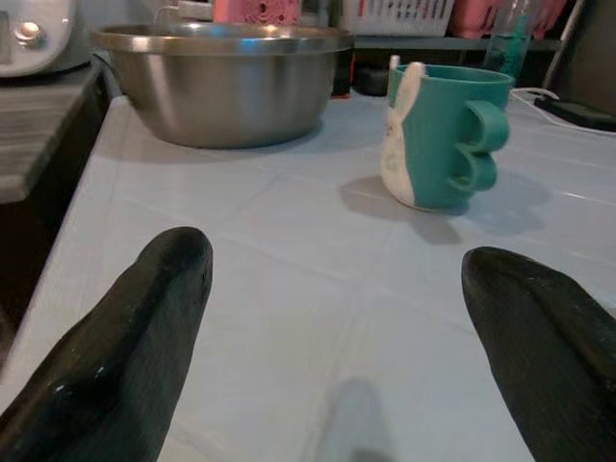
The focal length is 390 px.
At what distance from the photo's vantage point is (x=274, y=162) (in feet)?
1.203

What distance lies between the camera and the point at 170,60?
12.90 inches

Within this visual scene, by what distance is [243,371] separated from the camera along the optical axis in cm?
16.3

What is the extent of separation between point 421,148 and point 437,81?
0.044 m

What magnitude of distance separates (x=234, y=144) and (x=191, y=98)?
0.194 ft

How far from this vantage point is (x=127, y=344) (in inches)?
2.37

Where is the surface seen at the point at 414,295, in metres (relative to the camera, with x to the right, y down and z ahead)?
(0.055, 0.034, 0.209)

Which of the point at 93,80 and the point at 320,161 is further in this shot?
the point at 93,80

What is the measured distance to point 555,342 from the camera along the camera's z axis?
0.218 feet

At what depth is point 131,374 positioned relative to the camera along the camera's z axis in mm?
60

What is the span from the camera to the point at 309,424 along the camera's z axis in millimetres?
144

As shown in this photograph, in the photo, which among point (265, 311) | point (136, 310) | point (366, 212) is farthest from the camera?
point (366, 212)

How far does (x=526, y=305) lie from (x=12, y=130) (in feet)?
1.642

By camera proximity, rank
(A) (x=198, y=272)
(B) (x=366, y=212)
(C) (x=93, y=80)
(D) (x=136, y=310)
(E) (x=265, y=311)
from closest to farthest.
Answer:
1. (D) (x=136, y=310)
2. (A) (x=198, y=272)
3. (E) (x=265, y=311)
4. (B) (x=366, y=212)
5. (C) (x=93, y=80)

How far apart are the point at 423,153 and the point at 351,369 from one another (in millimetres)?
157

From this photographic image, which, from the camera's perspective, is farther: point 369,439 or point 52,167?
point 52,167

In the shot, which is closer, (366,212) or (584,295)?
(584,295)

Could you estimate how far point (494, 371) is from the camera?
3.43 inches

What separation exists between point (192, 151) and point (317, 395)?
29.3 cm

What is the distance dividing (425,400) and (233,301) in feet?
0.331

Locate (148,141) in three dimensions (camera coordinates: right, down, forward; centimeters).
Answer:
(-16.9, -9.4, 40.5)

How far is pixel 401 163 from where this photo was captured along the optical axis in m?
0.277

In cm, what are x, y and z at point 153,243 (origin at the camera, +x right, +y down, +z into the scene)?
(-3.6, 0.3, 8.9)
